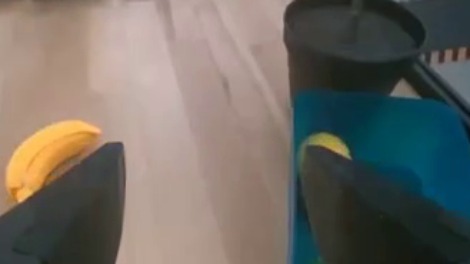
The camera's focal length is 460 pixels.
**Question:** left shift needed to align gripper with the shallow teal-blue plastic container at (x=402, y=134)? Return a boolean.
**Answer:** false

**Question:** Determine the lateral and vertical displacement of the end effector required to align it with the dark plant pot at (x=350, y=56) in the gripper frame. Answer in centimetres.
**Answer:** right 13.4 cm, down 4.3 cm

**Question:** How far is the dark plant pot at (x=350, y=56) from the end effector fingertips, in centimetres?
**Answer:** 29.8 cm

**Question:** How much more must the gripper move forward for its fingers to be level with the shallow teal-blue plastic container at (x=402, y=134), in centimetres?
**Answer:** 26.5 cm

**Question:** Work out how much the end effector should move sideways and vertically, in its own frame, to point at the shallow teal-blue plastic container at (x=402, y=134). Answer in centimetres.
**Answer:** right 18.9 cm, down 11.3 cm

